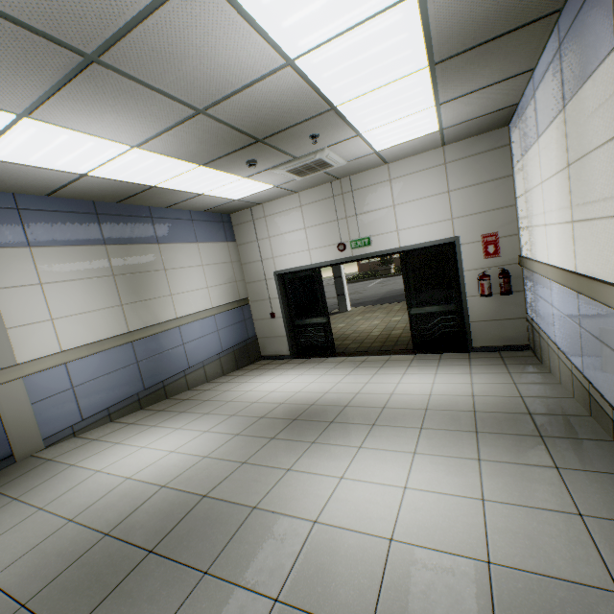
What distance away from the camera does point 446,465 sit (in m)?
2.46

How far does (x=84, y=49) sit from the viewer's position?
6.49 feet

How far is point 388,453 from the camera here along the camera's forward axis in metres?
2.76

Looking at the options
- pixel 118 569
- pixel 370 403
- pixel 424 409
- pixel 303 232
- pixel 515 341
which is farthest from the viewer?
pixel 303 232

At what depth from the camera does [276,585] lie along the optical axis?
1675 mm

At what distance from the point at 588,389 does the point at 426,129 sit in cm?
386

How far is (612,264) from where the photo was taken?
2.20 m

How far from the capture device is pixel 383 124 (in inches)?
159

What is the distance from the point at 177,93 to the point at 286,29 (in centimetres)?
107

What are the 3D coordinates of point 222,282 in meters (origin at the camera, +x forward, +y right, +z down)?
(7.29, -2.02, -0.58)

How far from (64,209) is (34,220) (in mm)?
450

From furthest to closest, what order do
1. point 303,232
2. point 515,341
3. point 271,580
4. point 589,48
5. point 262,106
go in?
point 303,232 > point 515,341 > point 262,106 > point 589,48 > point 271,580

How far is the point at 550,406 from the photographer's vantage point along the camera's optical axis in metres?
3.25

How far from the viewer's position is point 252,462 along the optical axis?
9.57 feet

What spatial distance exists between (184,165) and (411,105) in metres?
2.97

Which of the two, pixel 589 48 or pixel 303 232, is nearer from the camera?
pixel 589 48

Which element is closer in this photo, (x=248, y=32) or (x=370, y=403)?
(x=248, y=32)

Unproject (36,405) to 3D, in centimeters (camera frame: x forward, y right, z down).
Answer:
(398, -350, 127)

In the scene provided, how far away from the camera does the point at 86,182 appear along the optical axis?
13.4 ft

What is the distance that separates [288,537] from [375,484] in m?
0.76

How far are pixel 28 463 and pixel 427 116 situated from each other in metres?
6.58

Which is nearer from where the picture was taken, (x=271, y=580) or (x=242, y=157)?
(x=271, y=580)

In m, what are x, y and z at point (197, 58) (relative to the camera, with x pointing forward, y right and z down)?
(2.24, -0.80, -1.82)
